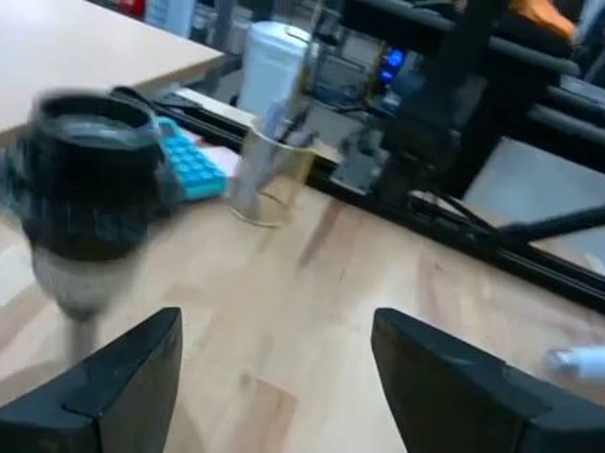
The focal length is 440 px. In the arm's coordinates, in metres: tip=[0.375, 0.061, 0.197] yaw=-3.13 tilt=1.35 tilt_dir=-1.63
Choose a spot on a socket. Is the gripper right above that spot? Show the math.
Socket: pixel (90, 154)
Where the gripper would land: below the image
Offset right in the image ≈ -0.070 m
Offset up in the image ≈ 0.092 m
Image right, in the arm's axes = (cos(yaw), sin(yaw)) = (cos(-3.13), sin(-3.13)) = (-1.000, -0.012)
Image up, in the arm's axes = (-sin(yaw), cos(yaw)) = (0.012, -1.000)
Move = offset right × image right + offset up × image up = -0.070 × (-1.000, -0.012) + 0.092 × (0.012, -1.000) = (0.071, -0.091) m
Target = tip + move = (0.375, 0.061) + (0.071, -0.091) = (0.446, -0.030) m
Distance to move = √(0.071² + (-0.091)²) = 0.115 m
Lined up (within 0.02 m)? 0.115 ≥ 0.02, so no
